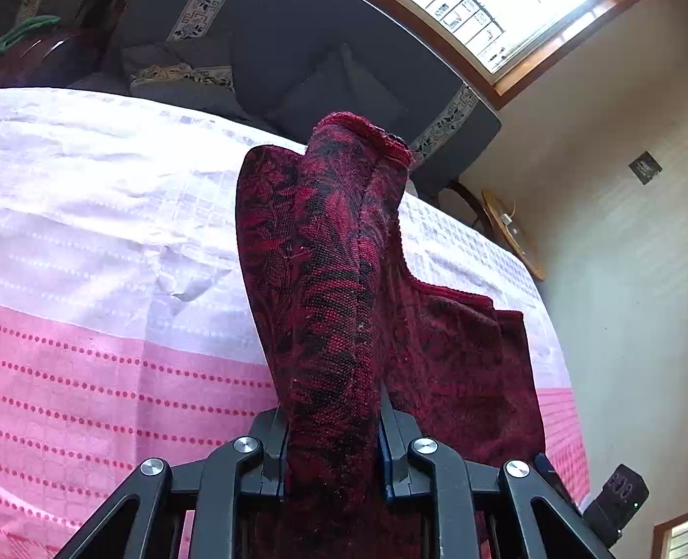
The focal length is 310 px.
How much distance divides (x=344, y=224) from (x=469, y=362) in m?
0.202

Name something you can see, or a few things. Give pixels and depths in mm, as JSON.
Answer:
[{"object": "garment", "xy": [332, 277], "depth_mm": 89}]

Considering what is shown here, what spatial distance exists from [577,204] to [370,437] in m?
2.005

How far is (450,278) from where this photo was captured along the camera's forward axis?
432 millimetres

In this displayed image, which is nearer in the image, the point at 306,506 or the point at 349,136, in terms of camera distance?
the point at 306,506

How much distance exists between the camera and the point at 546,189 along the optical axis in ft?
5.329

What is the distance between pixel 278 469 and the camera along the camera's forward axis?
0.064 meters

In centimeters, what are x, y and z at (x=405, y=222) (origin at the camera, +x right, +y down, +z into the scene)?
(8.6, -8.1, 43.0)

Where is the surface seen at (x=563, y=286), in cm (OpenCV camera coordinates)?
(124.9, 1.1, 145.5)

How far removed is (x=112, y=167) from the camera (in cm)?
19.7

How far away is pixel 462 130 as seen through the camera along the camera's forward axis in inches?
45.70

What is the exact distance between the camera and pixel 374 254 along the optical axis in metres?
0.098

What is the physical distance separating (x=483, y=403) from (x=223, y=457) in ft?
0.803

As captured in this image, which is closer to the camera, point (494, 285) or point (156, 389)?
point (156, 389)

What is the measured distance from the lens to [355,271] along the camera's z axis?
0.092 metres

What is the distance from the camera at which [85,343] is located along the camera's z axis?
5.23 inches

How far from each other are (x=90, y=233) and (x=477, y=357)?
0.325 m

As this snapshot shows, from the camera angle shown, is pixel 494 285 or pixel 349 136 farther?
pixel 494 285
